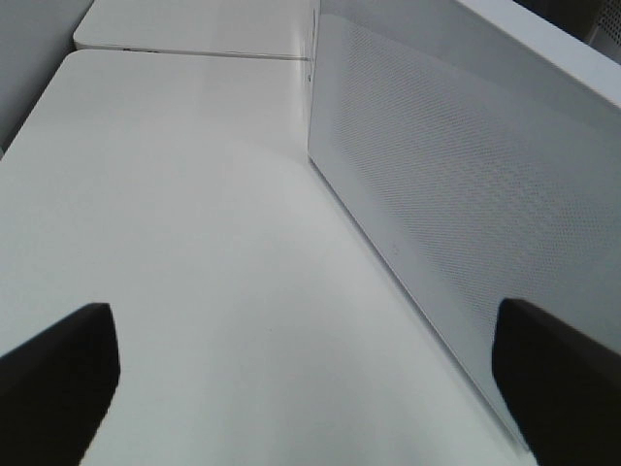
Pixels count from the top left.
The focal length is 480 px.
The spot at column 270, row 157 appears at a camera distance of 55.8 centimeters.
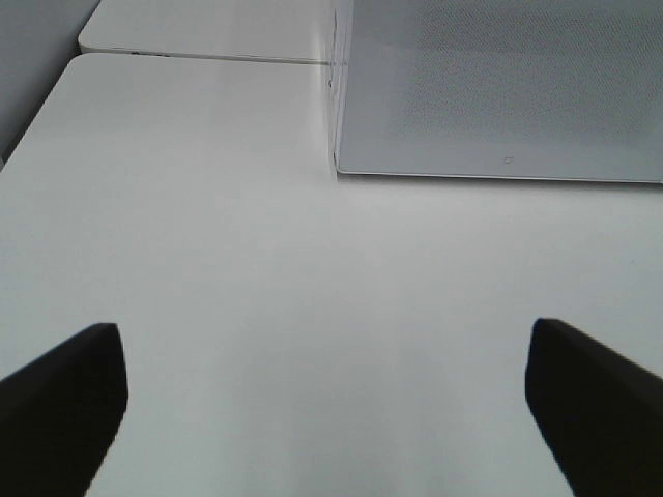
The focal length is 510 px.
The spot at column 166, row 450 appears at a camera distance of 35.5 centimeters.
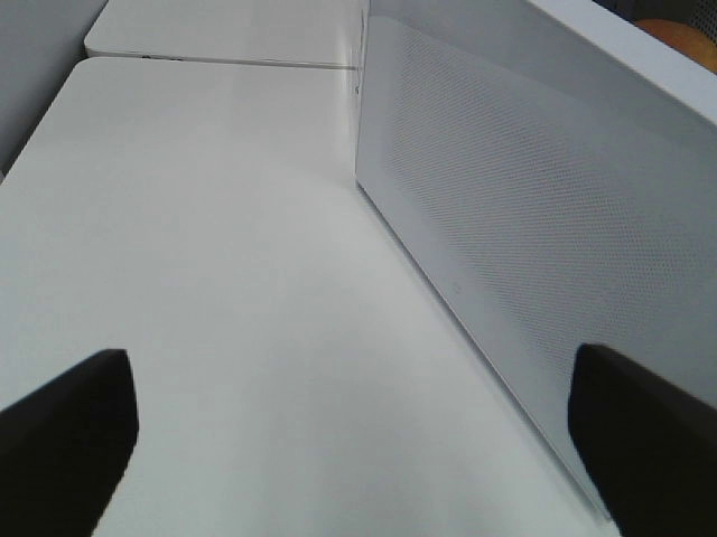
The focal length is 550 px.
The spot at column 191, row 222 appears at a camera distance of 51.4 centimeters.
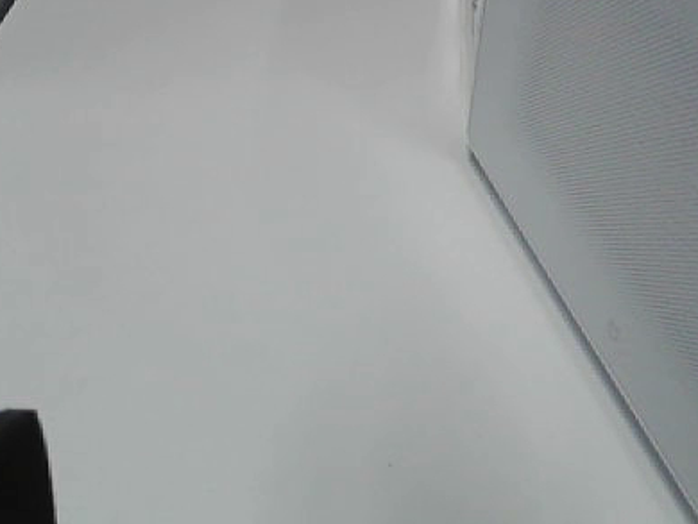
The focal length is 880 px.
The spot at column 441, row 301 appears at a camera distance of 46.4 centimeters.
